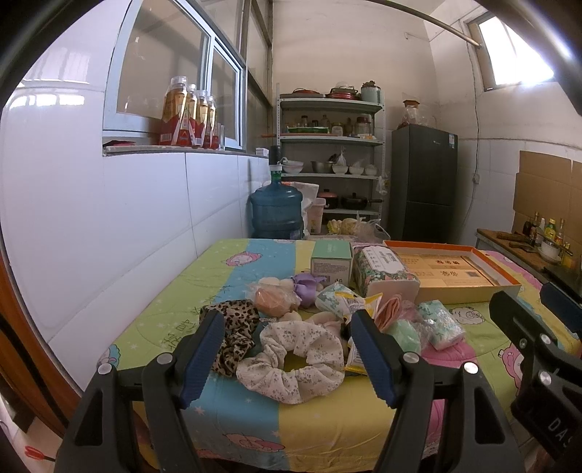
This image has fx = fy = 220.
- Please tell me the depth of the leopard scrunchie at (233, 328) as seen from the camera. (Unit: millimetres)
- 252 millimetres
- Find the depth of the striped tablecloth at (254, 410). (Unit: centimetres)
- 17.5 centimetres
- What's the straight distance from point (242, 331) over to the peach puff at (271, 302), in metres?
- 0.050 metres
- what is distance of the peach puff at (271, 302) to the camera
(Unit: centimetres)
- 26.5 centimetres
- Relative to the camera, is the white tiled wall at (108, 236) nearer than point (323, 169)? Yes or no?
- yes
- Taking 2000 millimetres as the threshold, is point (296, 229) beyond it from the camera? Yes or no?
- no
